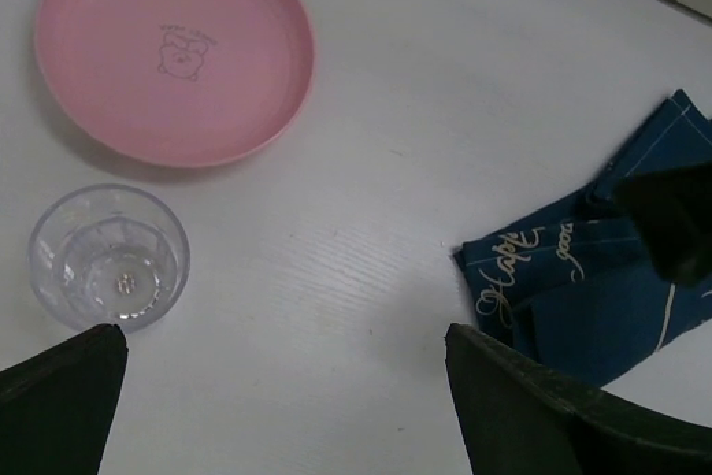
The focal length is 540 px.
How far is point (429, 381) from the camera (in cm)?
40.0
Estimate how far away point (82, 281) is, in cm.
36.3
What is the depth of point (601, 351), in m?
0.39
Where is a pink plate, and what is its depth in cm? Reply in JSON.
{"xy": [174, 44], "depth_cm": 40.9}
